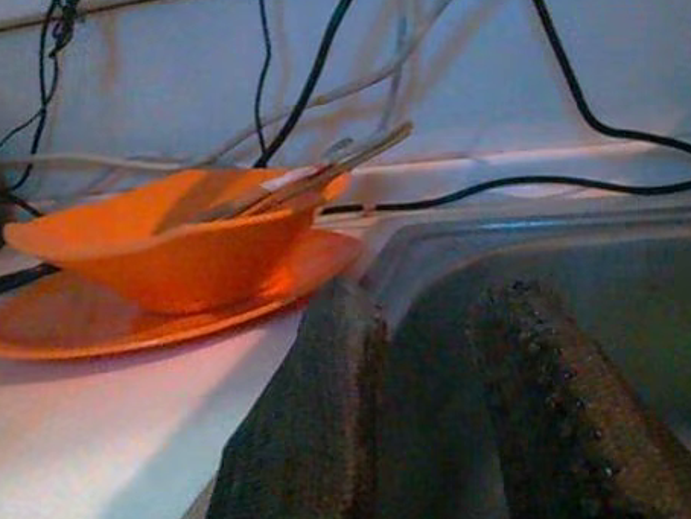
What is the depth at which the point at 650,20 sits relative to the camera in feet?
1.314

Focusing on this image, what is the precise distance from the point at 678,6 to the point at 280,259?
0.310 meters

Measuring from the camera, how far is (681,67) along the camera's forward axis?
1.334 feet

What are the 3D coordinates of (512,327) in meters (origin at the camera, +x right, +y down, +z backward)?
(0.023, 0.010, -0.084)

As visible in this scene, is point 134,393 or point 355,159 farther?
point 355,159

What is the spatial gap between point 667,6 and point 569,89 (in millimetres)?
79

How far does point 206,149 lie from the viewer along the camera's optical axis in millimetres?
538

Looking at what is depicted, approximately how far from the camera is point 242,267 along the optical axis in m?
0.330

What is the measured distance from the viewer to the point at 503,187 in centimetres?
47.3

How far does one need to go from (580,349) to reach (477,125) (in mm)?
411

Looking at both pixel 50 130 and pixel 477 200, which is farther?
pixel 50 130

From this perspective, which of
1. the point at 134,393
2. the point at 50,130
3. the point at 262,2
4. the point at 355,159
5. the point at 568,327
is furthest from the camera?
the point at 50,130

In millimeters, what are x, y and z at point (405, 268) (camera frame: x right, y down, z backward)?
(38, 6, -381)

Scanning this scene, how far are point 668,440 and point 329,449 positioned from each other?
3.6 centimetres

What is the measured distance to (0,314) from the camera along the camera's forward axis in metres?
0.381

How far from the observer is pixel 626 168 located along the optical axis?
0.438 m

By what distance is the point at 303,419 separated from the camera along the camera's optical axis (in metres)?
0.066

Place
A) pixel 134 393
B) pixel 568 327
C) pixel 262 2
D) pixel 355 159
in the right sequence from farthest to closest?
pixel 262 2
pixel 355 159
pixel 134 393
pixel 568 327

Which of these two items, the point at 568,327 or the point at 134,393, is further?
the point at 134,393

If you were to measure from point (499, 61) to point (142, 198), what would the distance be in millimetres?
274

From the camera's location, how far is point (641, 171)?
0.434m

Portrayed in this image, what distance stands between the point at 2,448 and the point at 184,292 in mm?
111

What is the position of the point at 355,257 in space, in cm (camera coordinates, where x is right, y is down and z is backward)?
(0.7, -0.1, -38.3)
